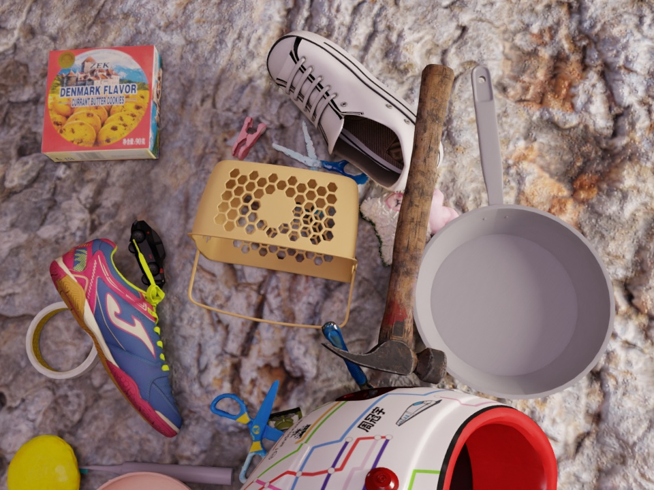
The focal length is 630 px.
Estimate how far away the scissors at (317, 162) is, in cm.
78.1
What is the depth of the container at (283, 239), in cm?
70.3
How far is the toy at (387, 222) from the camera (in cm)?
74.4
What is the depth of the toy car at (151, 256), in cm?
76.4
